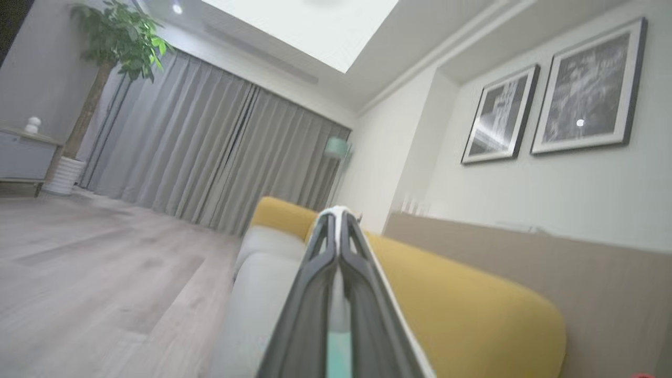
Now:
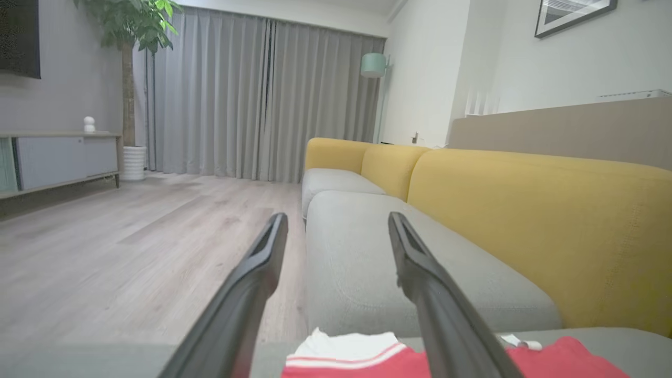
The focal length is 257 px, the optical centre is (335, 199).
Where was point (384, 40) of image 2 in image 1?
[350, 130]
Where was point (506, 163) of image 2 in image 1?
[422, 261]
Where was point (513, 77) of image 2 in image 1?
[442, 190]
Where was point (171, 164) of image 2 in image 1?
[107, 186]
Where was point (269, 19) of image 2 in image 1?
[254, 85]
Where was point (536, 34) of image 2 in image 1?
[462, 162]
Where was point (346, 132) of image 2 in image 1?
[300, 198]
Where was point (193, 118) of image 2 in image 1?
[150, 147]
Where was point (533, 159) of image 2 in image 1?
[441, 263]
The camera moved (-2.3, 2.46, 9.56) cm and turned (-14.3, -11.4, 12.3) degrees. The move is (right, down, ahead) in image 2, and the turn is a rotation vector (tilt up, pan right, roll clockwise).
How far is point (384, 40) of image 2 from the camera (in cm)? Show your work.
Same point in image 1: (350, 130)
Lens distortion: small
Corrected for the turn = (350, 130) rotated by (14.3, 11.4, -12.3) degrees = (382, 44)
Disparity in y = 44 - 40 = 4 px, too small to triangulate
Depth by eye: about 337.6 cm
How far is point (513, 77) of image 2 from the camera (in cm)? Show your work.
Same point in image 1: (442, 190)
Lens distortion: small
Corrected for the turn = (442, 190) rotated by (14.3, 11.4, -12.3) degrees = (504, 86)
Disparity in x = 504 - 513 = -9 px, too small to triangulate
Depth by eye: about 156.0 cm
